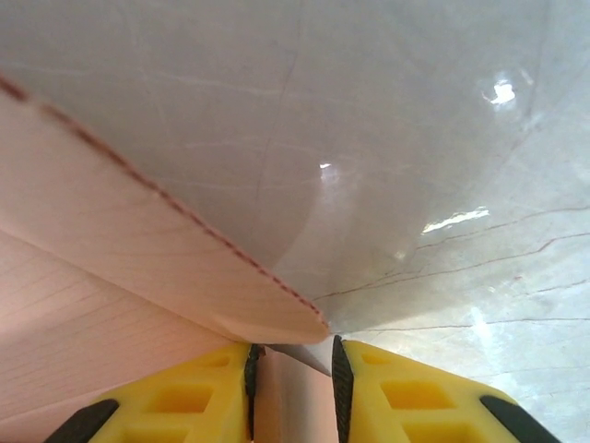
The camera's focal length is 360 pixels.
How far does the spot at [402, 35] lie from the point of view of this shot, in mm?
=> 45 millimetres
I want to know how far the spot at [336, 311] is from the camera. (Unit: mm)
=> 89 millimetres
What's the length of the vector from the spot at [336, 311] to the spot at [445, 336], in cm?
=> 3.2 centimetres
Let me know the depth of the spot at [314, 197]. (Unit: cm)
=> 6.3 centimetres
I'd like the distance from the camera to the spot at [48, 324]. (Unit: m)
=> 0.089 metres
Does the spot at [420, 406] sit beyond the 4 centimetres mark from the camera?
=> Yes
